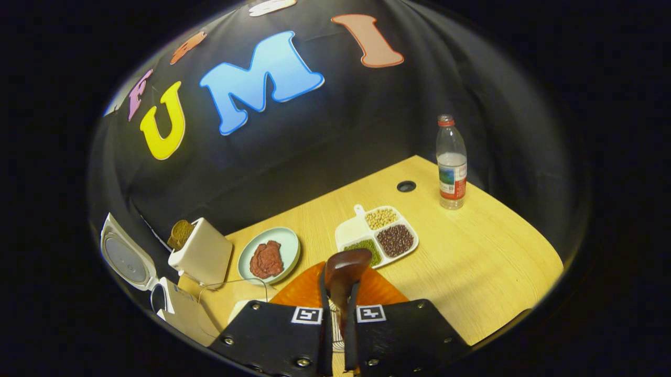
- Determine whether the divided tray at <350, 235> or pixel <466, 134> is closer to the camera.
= divided tray at <350, 235>
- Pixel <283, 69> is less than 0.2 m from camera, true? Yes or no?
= No.
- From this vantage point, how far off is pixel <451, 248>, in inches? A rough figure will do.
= 9
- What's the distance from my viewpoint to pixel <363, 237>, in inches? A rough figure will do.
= 13
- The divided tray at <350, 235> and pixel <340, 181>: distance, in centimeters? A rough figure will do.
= 22
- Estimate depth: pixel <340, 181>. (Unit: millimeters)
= 515
